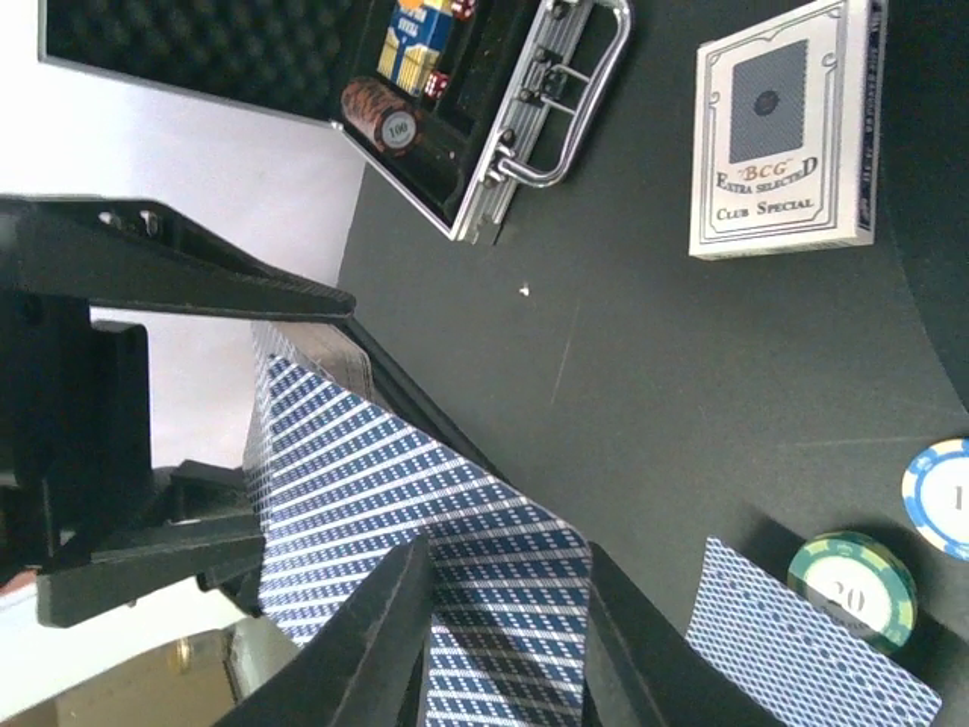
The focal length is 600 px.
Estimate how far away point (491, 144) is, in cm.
33.5
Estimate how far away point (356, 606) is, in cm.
6.9
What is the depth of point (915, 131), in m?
0.203
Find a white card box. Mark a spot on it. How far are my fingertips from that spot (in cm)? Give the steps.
Where the fingertips would meet: pixel (495, 571), depth ≈ 9.6 cm
White card box: pixel (789, 90), depth ≈ 21.9 cm
Forward = object depth − fingertip depth = 21.9 − 9.6 = 12.3 cm
Right of the fingertips ≈ 11.4 cm
Down from the fingertips ≈ -13.6 cm
Straight-line distance = √(forward² + right² + down²) = √(12.3² + 11.4² + (-13.6)²) = 21.6 cm
